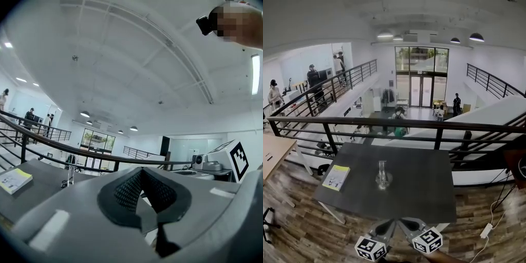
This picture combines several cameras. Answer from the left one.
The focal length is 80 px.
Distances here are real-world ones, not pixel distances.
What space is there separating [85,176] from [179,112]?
4.380 m

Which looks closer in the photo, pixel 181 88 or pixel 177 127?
pixel 181 88

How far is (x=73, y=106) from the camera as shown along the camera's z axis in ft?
16.310

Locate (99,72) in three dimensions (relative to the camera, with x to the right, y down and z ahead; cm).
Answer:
(-137.9, -237.9, 265.5)

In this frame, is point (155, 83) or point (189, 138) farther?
point (189, 138)

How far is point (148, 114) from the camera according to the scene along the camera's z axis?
5146 millimetres

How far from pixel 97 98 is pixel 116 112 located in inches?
70.55

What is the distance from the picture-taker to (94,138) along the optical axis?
762.5 cm

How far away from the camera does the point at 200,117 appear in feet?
8.381

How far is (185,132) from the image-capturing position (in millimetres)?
3084

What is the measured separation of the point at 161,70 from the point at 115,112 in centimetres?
441.7

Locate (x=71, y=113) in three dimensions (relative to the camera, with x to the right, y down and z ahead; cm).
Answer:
(-479.0, -139.4, 536.9)

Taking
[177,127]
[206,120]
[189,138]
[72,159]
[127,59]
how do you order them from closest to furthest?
[127,59], [206,120], [177,127], [189,138], [72,159]

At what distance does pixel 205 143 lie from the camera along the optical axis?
3395mm

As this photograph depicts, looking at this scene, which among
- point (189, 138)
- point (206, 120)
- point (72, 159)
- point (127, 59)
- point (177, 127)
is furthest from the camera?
point (72, 159)

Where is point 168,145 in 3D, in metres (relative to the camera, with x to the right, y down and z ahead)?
(2.748, 1.034, 5.301)

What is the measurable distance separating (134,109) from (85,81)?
3.232 m

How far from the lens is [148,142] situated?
5.668 meters

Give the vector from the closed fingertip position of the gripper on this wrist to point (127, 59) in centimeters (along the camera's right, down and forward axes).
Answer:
(-23.0, -230.1, 179.9)

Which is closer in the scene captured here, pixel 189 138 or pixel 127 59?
pixel 127 59

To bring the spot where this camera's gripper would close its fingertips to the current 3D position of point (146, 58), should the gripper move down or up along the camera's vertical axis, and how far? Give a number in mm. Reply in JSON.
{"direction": "up", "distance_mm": 2206}

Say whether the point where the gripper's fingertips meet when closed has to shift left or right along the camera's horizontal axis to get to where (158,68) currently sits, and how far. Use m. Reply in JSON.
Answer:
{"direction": "right", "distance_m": 0.769}

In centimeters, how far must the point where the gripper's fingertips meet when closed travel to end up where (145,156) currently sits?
562.1

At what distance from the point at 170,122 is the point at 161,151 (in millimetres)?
2107

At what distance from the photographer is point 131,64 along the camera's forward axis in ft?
6.689

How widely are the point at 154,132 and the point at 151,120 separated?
92.3 cm

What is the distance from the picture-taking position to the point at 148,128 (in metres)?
5.536
